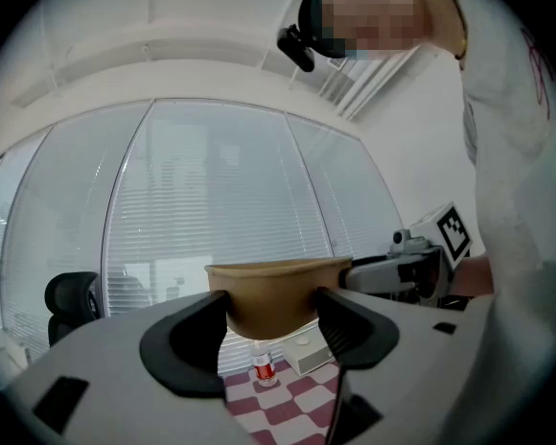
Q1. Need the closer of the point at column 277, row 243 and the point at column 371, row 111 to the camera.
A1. The point at column 277, row 243

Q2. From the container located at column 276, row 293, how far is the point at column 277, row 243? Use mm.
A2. 588 millimetres

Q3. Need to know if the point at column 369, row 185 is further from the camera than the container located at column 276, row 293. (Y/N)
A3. Y

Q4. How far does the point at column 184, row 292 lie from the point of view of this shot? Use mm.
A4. 450 millimetres

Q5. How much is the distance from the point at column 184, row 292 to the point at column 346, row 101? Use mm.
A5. 2350 millimetres

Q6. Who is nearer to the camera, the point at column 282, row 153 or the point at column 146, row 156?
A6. The point at column 146, row 156

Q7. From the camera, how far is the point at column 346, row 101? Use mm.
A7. 1405 millimetres

